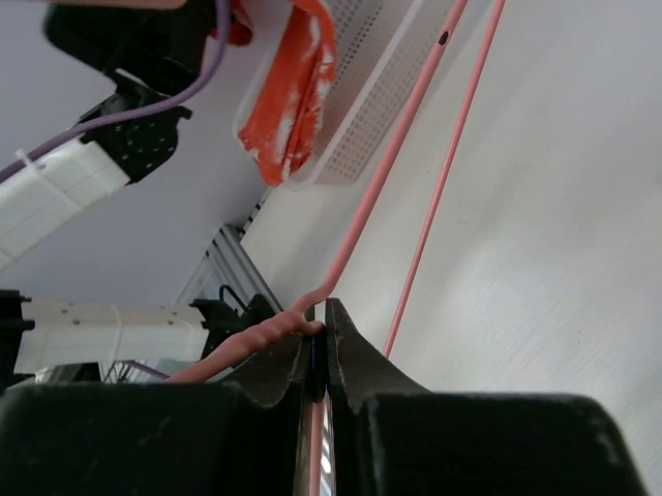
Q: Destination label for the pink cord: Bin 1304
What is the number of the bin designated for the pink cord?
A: The pink cord is designated for bin 1304.
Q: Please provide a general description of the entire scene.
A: A dark gripper in the foreground is at a pink cord, which stretches above a pale tabletop. A white perforated basket with a red-orange and white cloth draped over its edge stands towards the top. On the left, white and black robotic arm parts are visible, along with a purple cable.
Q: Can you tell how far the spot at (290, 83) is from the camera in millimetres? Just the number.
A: 512
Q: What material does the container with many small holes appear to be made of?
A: It appears to be made of plastic.
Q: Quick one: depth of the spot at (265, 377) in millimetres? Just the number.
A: 79
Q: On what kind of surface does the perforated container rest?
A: It rests on a smooth, pale tabletop.
